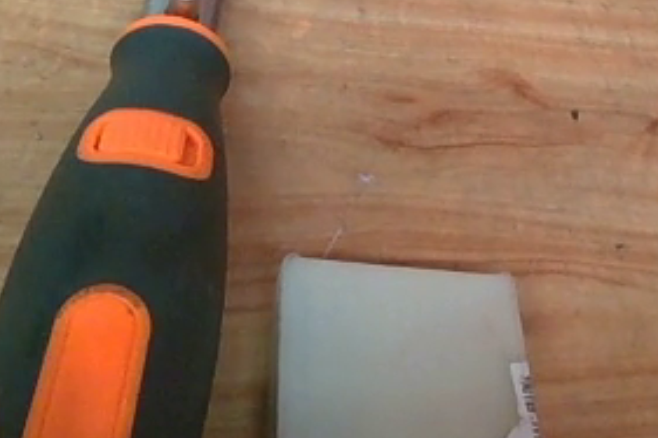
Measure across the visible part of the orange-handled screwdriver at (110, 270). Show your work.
Real span ≈ 3.4 cm
Edges: (17, 253), (224, 291)
Span in the image = √((224 − 17)² + (291 − 253)²) = 210 px
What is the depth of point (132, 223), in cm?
15.0
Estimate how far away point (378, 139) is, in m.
0.225
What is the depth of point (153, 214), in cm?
15.3
